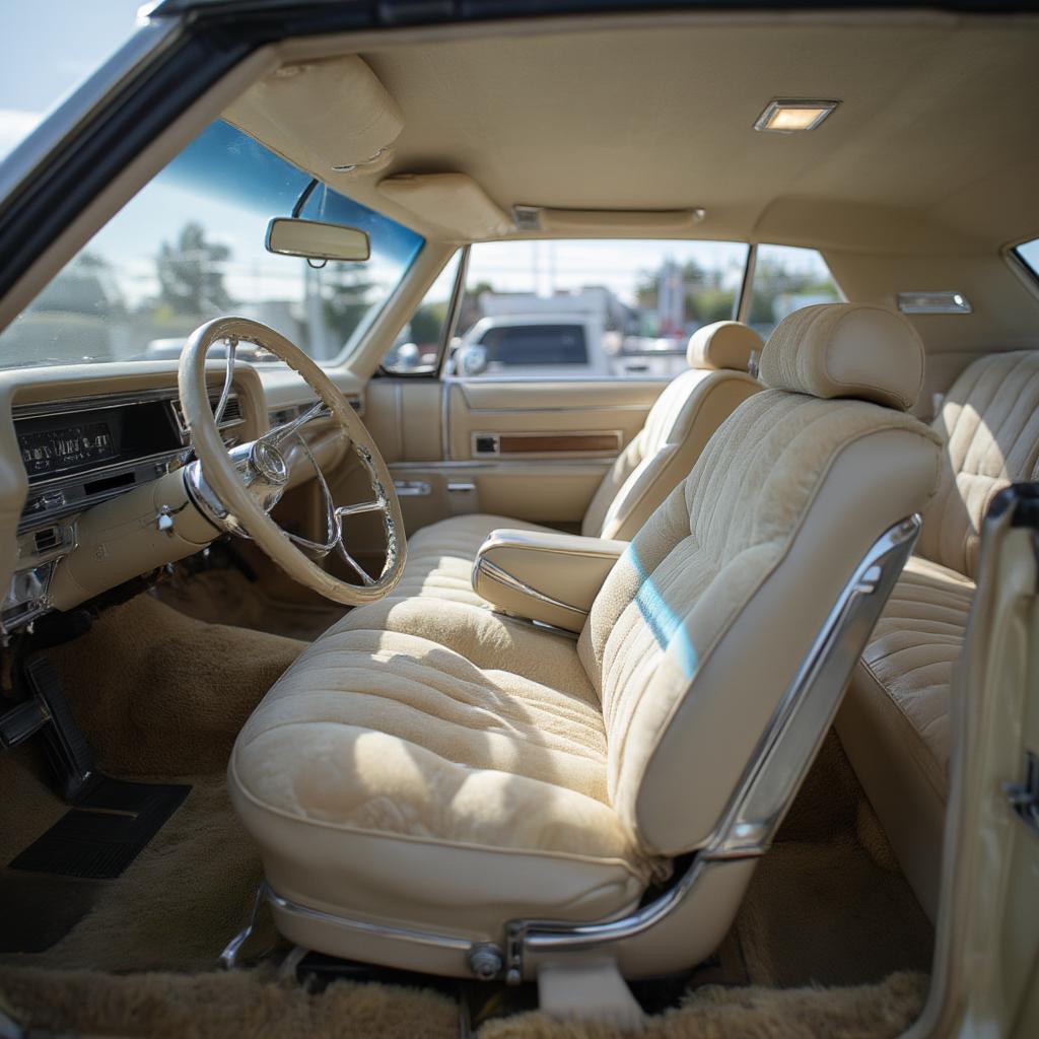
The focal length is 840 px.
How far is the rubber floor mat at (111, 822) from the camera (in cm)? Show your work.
Opposite edges: (9, 865), (190, 787)
Physical size ≈ 41.0 cm
Size in the image = sqrt((190 - 9)^2 + (865 - 787)^2) = 197 px
Depth = focal length * physical size / size in the image = 840 * 41.0 / 197 = 174.8 cm
